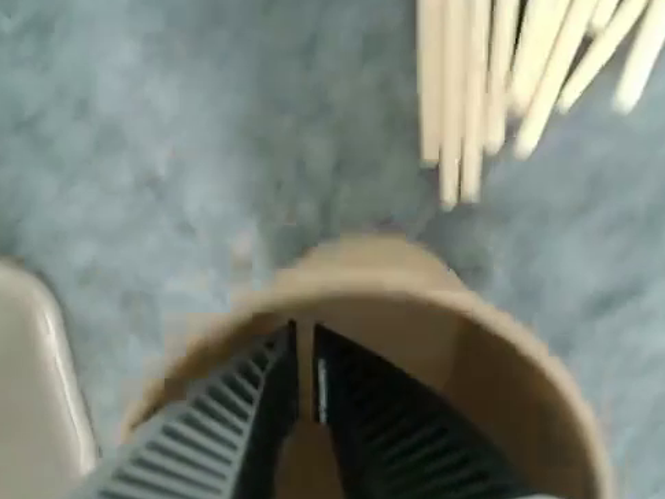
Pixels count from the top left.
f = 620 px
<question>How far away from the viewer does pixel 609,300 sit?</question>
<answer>16.3 cm</answer>
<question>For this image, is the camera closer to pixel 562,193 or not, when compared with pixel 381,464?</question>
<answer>no</answer>
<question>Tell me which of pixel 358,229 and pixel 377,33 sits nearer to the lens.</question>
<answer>pixel 377,33</answer>
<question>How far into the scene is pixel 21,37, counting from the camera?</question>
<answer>13.6 cm</answer>
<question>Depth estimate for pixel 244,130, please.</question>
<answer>14.4 cm</answer>
